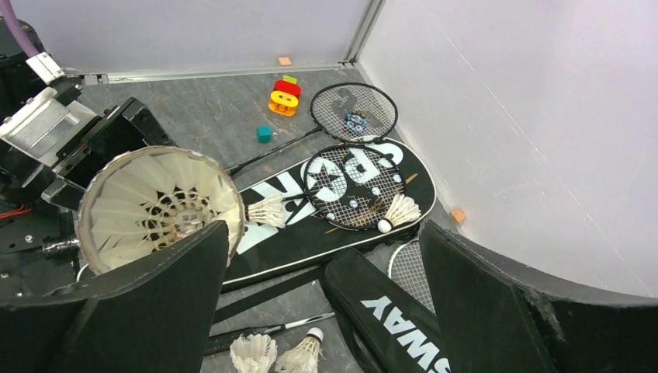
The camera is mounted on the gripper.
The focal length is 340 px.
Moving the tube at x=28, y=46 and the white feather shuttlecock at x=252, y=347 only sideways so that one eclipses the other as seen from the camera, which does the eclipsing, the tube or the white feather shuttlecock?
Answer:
the tube
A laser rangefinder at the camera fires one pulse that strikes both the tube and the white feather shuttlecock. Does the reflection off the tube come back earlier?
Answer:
yes
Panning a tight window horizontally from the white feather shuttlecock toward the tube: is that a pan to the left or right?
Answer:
left
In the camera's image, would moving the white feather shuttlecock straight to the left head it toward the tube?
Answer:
yes
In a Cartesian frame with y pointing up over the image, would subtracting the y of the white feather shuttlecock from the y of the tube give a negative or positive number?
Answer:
positive
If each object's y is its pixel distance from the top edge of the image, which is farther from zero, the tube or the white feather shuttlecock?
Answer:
the white feather shuttlecock
